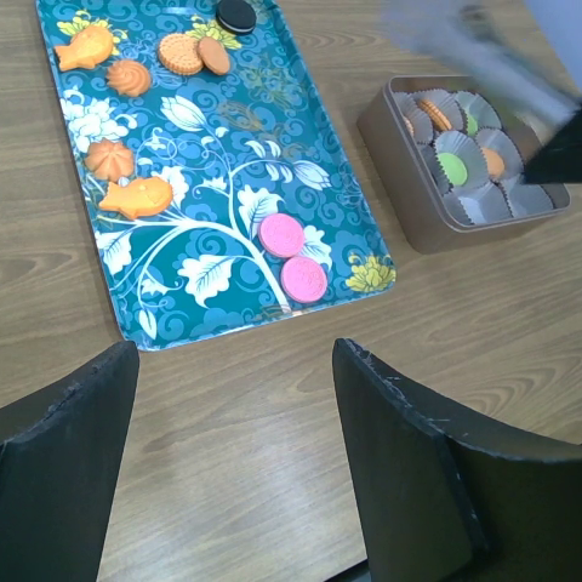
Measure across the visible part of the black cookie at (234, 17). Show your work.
Physical span ≈ 4.3 cm
Edges: (217, 17), (255, 17)
Apparent span = 255 - 217 = 38 px
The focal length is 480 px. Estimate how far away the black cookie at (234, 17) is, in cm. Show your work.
Distance = focal length × physical span / apparent span = 480 × 4.3 / 38 = 54.3 cm
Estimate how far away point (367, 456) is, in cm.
11.1
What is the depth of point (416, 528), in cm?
8.1
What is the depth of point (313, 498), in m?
0.369
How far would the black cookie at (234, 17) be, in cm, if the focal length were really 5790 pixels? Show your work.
Distance = focal length × physical span / apparent span = 5790 × 4.3 / 38 = 655.2 cm
